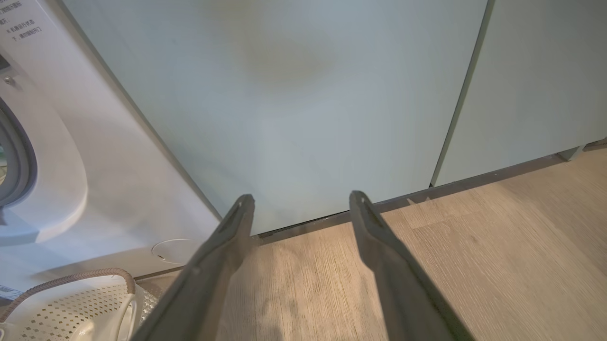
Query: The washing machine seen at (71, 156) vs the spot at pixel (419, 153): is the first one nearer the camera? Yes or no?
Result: Yes
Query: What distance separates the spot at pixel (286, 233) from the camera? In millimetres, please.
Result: 560 mm
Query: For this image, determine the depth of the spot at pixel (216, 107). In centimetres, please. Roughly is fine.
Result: 27 cm
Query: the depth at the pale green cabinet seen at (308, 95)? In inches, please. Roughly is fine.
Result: 11 in
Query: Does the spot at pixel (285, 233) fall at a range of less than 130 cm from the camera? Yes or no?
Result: Yes
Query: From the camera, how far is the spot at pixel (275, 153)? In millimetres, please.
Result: 337 mm
